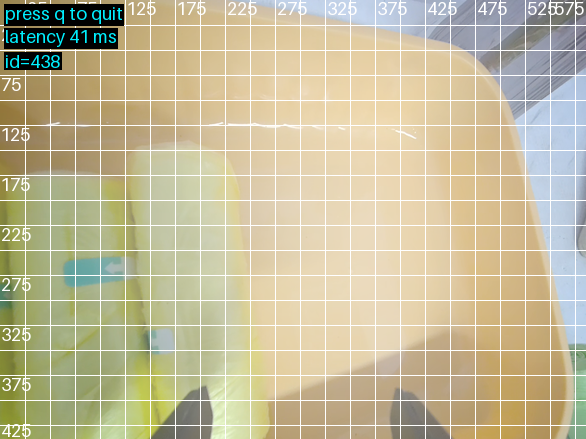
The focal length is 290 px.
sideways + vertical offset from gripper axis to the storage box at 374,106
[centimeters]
Right 4.5cm and up 7.9cm.
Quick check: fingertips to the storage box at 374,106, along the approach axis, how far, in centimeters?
About 17.2cm.
